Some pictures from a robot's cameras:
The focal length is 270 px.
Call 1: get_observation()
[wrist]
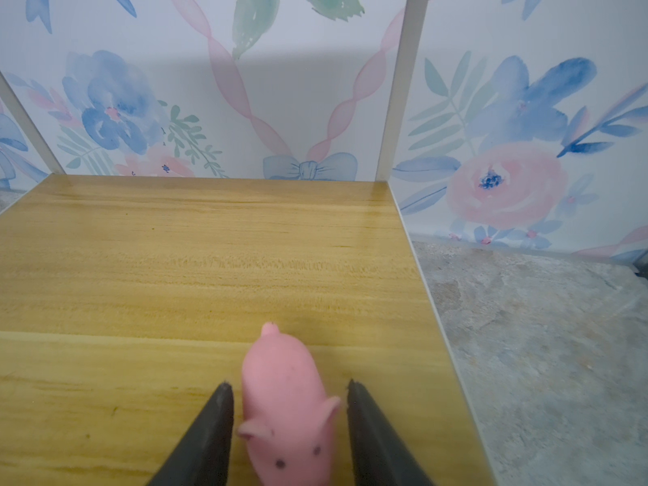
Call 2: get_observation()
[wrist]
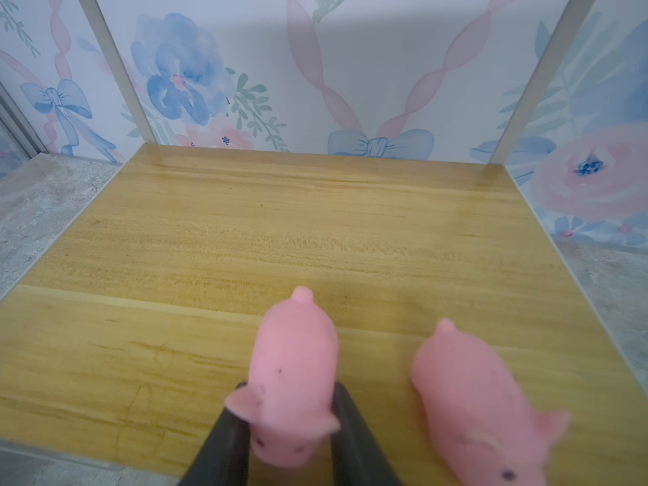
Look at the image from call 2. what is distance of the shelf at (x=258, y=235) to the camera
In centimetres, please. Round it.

Roughly 16 cm

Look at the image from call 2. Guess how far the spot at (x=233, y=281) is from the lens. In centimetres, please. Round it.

Roughly 14 cm

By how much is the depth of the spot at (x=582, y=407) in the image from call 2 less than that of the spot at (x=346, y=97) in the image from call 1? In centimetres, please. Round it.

23 cm

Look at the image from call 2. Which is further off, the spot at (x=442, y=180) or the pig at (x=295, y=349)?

The spot at (x=442, y=180)

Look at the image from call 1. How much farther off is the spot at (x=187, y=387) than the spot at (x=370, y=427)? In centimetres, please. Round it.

Roughly 4 cm

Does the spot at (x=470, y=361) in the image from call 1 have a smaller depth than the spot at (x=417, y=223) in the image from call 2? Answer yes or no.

No

